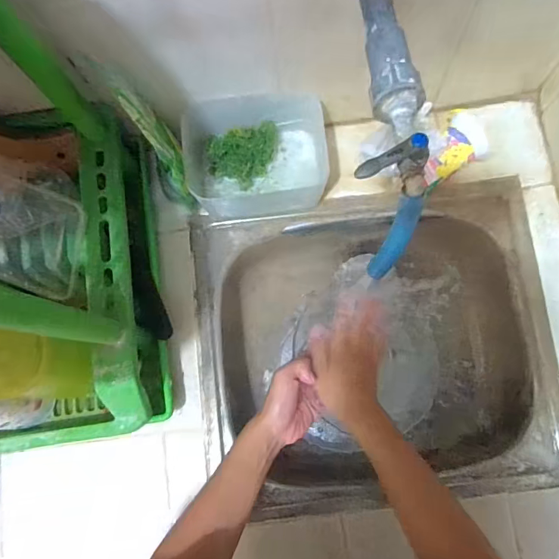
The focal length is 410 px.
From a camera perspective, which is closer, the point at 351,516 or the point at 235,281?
the point at 351,516

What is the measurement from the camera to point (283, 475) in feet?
1.85

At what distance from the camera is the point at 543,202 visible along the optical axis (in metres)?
0.52

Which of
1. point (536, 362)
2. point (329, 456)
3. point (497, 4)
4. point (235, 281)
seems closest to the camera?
point (497, 4)

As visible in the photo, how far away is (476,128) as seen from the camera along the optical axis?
19.78 inches

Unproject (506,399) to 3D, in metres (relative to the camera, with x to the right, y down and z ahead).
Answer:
(0.303, 0.161, 0.518)

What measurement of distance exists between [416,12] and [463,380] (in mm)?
450

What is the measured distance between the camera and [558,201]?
0.52 m

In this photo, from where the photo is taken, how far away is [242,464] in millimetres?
396

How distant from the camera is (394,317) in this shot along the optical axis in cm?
51.6

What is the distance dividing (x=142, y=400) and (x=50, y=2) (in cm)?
35.7

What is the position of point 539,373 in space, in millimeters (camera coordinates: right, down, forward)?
(320, 117, 479)

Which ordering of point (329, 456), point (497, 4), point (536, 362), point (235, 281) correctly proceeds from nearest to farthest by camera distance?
point (497, 4) < point (536, 362) < point (329, 456) < point (235, 281)

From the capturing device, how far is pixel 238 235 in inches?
21.61

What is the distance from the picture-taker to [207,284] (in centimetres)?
53.3

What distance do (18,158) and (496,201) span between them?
22.43 inches

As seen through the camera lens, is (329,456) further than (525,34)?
Yes

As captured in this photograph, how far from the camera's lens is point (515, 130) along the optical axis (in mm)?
537

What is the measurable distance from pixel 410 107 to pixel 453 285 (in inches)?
11.95

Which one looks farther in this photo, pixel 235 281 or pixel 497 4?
pixel 235 281

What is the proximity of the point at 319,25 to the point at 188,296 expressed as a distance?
32.6 centimetres

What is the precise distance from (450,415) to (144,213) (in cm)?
49.3

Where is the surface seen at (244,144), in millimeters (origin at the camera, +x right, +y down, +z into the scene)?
(-41, -161, 527)
